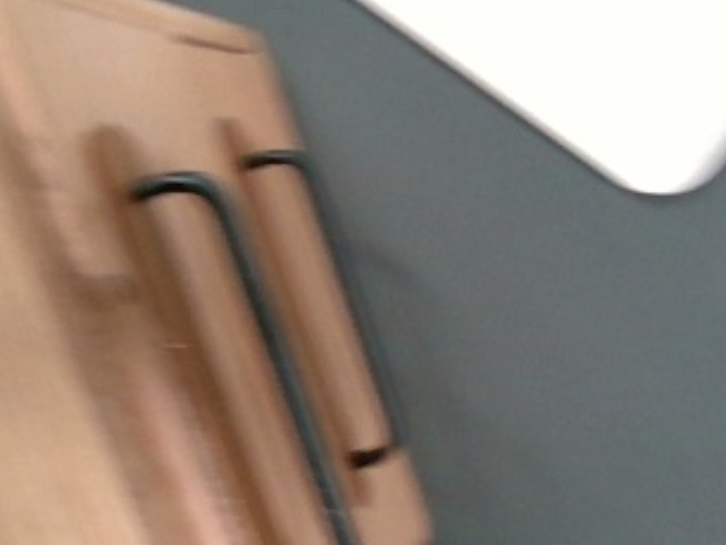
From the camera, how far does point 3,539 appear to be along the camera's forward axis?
0.275m

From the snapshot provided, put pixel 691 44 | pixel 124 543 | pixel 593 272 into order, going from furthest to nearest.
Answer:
1. pixel 593 272
2. pixel 691 44
3. pixel 124 543

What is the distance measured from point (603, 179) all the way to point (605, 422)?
152 mm

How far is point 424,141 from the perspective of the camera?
0.567 m

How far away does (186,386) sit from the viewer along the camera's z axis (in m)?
0.313

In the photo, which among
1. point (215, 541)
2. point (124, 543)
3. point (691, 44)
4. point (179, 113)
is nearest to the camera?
point (124, 543)

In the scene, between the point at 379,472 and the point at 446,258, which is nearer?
the point at 379,472

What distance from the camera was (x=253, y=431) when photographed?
34.7 centimetres

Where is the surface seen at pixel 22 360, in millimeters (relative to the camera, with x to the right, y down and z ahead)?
(-98, 26, 264)

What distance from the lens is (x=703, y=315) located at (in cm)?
55.2

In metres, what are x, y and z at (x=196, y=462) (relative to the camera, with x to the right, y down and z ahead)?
(-0.056, 0.064, 0.303)

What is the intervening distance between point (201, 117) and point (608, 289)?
27.3 centimetres

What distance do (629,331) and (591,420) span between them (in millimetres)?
62

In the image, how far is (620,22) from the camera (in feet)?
1.743

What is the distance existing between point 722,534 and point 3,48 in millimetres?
505

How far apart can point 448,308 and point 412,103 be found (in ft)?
0.415

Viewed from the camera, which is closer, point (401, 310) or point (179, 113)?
point (179, 113)

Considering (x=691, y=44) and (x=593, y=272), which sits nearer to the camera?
(x=691, y=44)

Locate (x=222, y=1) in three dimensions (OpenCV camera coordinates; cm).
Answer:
(-8.4, -16.2, 57.6)

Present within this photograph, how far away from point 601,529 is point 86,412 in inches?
16.60

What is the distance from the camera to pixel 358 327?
0.573 meters

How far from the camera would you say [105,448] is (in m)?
0.263

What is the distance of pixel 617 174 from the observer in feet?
1.788
